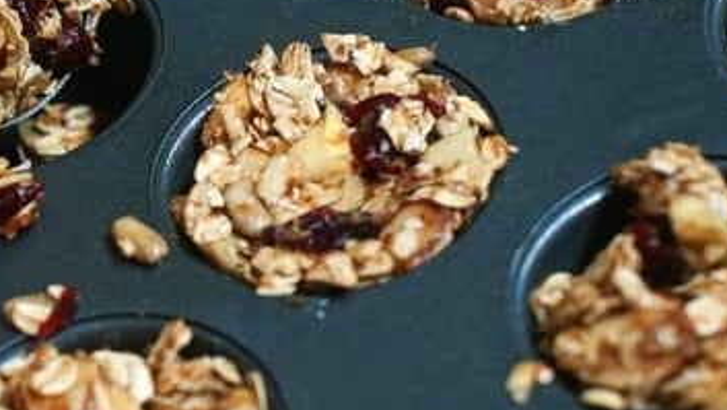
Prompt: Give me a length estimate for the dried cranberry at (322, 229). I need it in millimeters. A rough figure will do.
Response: Tip to tip, the dried cranberry at (322, 229) measures about 22mm.

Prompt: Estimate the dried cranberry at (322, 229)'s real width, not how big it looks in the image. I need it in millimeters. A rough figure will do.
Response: In reality, the dried cranberry at (322, 229) is 8mm wide.

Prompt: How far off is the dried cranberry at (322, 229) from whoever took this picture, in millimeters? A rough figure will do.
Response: Seen from the camera, the dried cranberry at (322, 229) lies at a depth of 533mm.

